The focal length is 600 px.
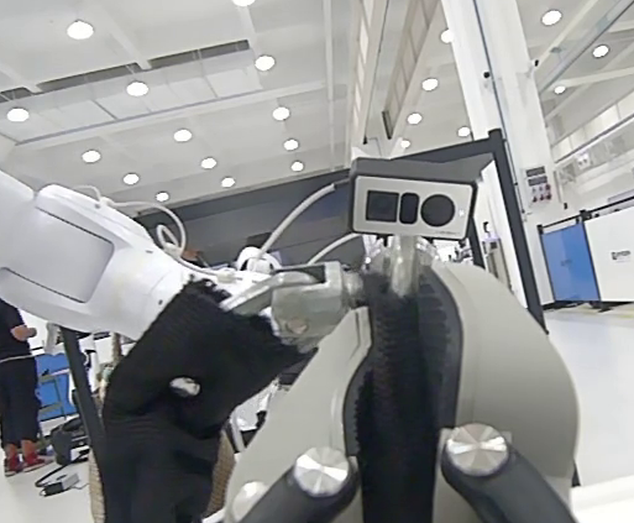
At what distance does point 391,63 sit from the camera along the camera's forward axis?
6215mm

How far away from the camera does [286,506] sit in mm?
84

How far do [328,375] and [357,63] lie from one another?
20.943 feet

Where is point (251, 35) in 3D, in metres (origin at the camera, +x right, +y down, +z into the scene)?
(-0.624, -2.041, 5.793)

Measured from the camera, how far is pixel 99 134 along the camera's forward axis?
676.0cm

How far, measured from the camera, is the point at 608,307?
5523 millimetres

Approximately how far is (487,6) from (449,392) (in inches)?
163.76

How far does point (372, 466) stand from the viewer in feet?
0.365

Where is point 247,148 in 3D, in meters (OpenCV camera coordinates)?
(-0.790, -1.187, 6.834)

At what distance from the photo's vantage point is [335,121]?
6775 millimetres

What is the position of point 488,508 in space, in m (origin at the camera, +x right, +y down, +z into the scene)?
(0.023, 0.035, 0.079)

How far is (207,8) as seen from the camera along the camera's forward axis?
536.2cm

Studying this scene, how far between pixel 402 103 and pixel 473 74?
224.3 cm

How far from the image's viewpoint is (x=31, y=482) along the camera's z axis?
421.5 cm

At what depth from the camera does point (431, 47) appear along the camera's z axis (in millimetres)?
5361
